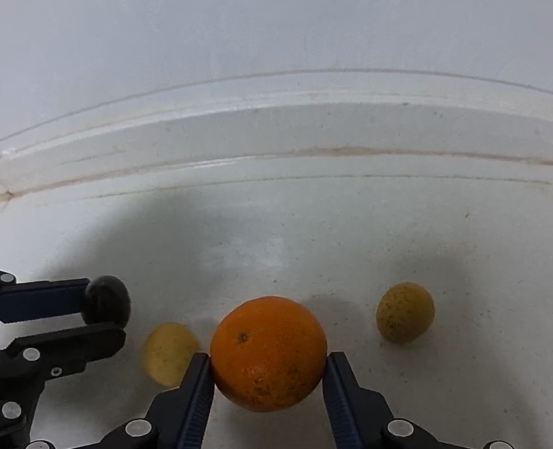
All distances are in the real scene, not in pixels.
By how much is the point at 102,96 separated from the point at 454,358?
11.98 inches

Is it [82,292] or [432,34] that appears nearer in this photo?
[82,292]

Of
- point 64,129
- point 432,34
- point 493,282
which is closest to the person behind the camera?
point 493,282

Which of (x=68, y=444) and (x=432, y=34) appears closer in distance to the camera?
(x=68, y=444)

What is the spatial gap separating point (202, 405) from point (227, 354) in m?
0.019

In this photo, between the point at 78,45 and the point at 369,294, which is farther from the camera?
the point at 78,45

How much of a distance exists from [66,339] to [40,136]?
250 millimetres

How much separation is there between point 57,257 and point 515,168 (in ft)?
1.198

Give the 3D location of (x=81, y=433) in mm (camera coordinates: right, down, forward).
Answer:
(-96, 99, 130)

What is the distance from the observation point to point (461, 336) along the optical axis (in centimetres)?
14.9

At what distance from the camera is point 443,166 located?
24.5 cm

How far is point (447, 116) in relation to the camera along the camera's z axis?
0.234 meters

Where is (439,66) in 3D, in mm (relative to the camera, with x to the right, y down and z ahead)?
(120, -120, 222)

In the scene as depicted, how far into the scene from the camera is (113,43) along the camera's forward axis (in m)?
0.221

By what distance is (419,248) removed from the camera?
0.192m

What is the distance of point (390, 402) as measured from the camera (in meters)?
0.132

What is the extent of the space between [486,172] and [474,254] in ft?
0.301

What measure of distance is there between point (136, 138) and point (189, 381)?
22.3 centimetres

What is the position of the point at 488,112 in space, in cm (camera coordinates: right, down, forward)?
(16.1, -9.1, 22.6)

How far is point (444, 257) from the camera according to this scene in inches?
7.30

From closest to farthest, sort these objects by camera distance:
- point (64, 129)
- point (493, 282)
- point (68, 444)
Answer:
point (68, 444) < point (493, 282) < point (64, 129)

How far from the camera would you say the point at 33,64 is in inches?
8.81

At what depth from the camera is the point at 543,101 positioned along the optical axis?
21.8 centimetres
